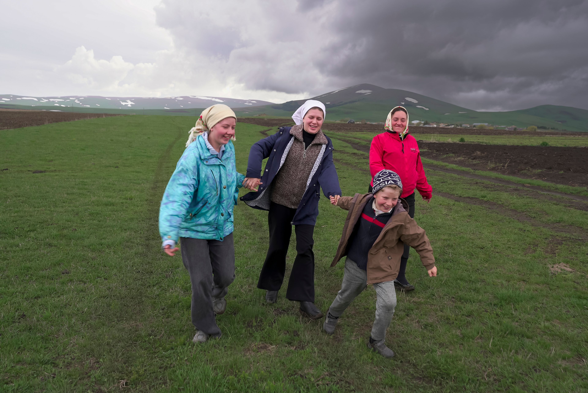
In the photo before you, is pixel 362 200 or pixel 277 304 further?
pixel 277 304

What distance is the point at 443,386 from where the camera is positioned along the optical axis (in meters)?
3.37

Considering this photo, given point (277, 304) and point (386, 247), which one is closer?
point (386, 247)

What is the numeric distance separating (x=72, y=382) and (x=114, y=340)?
2.21 feet

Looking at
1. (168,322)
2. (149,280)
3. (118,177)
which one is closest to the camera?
(168,322)

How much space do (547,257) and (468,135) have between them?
60006mm

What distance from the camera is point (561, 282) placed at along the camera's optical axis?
559 cm

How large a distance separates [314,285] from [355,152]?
22857mm

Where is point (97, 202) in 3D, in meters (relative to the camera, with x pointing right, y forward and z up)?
(-6.10, 10.23, -0.17)

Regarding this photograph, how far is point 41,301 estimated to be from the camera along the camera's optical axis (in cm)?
447

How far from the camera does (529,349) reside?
153 inches

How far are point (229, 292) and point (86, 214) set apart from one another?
607 cm

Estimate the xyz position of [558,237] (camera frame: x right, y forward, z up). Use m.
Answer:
(6.44, 8.02, -1.00)

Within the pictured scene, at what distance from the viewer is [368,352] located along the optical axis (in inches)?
148

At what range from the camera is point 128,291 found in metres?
4.95

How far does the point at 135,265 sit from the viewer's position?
595cm

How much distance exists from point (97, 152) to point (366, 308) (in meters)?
23.2

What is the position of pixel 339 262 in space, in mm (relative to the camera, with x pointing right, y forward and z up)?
(898, 6469, -1296)

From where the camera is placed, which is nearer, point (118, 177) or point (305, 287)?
point (305, 287)

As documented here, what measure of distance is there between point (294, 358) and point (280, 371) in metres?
0.27

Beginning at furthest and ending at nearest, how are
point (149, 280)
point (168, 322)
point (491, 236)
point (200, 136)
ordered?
1. point (491, 236)
2. point (149, 280)
3. point (168, 322)
4. point (200, 136)

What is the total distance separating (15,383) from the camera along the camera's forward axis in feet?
9.99

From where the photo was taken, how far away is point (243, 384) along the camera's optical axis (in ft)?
10.6
